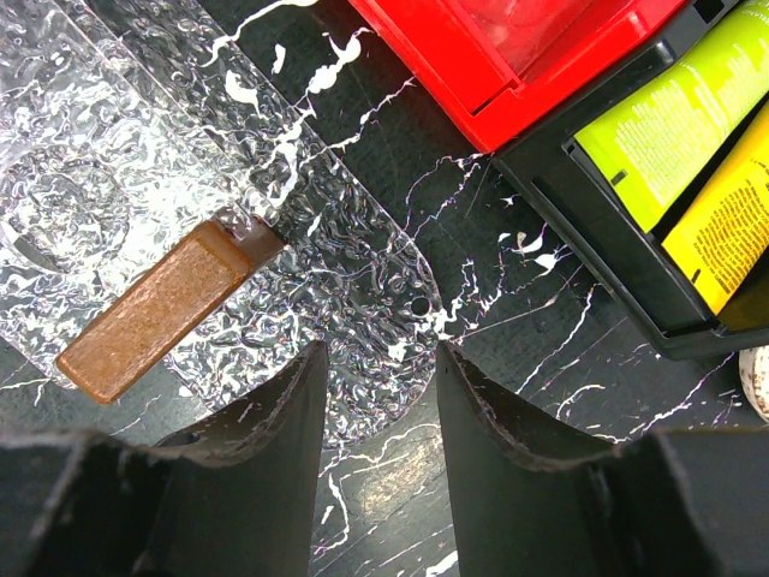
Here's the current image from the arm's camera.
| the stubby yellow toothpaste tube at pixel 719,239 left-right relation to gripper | Right |
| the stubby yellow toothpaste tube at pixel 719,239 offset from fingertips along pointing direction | 51 mm |
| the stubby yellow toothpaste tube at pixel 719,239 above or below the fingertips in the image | Above |
